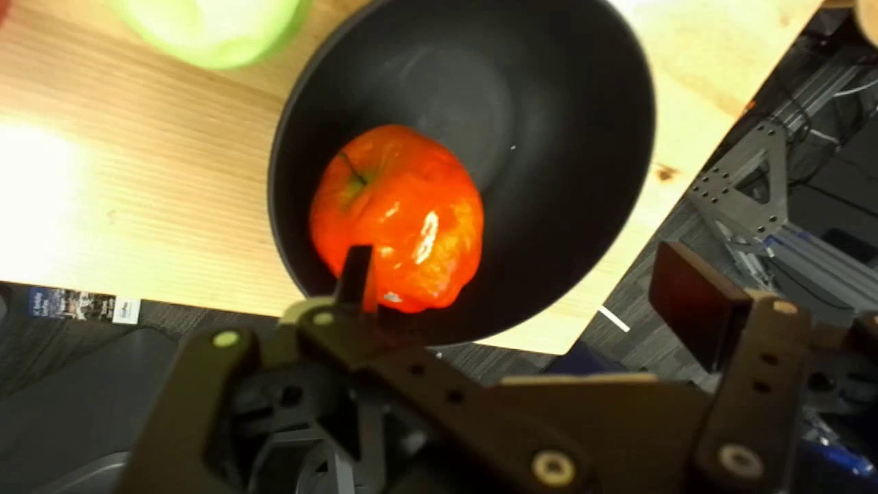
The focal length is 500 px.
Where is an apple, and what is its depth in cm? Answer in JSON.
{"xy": [398, 201], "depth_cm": 19.4}
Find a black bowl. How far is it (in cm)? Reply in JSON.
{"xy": [513, 77], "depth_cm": 25.3}
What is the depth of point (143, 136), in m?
0.219
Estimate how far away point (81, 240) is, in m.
0.235
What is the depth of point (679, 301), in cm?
14.5
